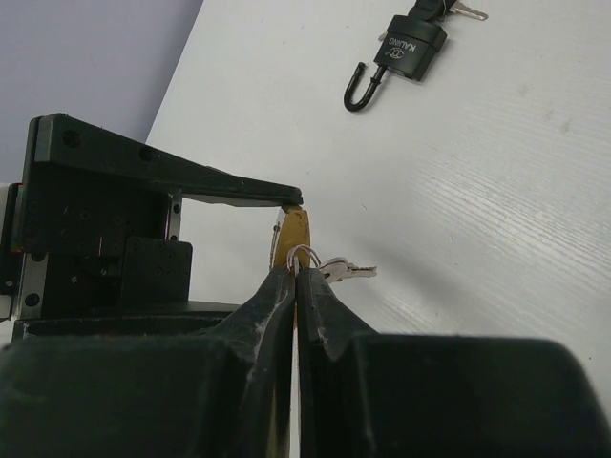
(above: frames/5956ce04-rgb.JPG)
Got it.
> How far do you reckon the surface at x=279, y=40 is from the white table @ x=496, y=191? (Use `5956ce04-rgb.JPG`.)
approx. 362 mm
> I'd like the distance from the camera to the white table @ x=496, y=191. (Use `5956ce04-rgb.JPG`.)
approx. 307 mm
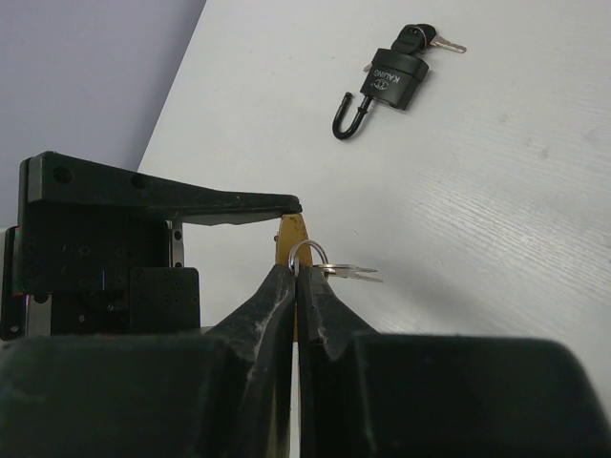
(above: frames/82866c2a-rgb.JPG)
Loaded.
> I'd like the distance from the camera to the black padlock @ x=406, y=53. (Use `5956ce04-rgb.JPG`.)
approx. 352 mm
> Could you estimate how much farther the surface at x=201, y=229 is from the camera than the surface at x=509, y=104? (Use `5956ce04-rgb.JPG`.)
approx. 251 mm
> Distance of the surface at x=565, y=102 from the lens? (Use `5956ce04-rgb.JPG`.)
approx. 285 mm
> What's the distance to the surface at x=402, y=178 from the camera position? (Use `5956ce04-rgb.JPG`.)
approx. 363 mm
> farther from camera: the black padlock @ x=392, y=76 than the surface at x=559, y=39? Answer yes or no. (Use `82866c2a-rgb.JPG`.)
yes
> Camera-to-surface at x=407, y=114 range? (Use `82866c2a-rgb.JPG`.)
approx. 379 mm
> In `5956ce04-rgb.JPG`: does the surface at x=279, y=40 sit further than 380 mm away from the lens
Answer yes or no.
yes
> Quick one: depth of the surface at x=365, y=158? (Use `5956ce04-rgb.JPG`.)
approx. 394 mm
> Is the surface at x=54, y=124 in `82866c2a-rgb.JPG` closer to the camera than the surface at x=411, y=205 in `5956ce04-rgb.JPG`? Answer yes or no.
no
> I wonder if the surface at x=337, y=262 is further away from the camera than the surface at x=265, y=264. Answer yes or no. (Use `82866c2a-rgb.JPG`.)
no
